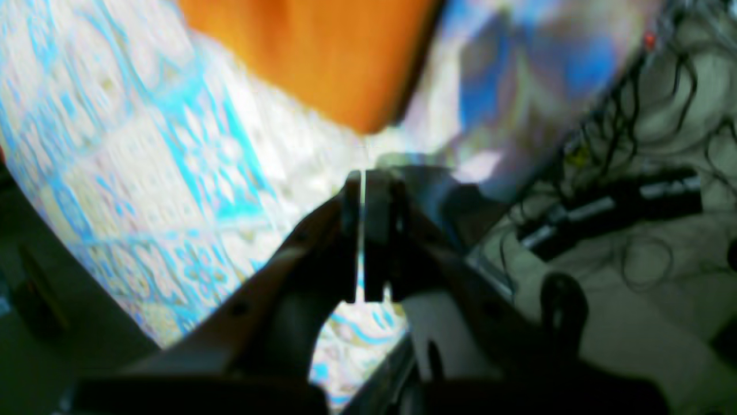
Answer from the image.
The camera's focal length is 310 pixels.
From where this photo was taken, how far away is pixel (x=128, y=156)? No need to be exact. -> Approximately 256 millimeters
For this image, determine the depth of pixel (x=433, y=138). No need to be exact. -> Approximately 114 millimeters
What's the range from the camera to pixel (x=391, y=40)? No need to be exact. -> Approximately 103 millimeters
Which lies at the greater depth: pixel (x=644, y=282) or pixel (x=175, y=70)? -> Pixel (x=644, y=282)
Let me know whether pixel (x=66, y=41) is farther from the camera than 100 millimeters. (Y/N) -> Y
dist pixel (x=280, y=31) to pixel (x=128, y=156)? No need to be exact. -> Approximately 212 millimeters
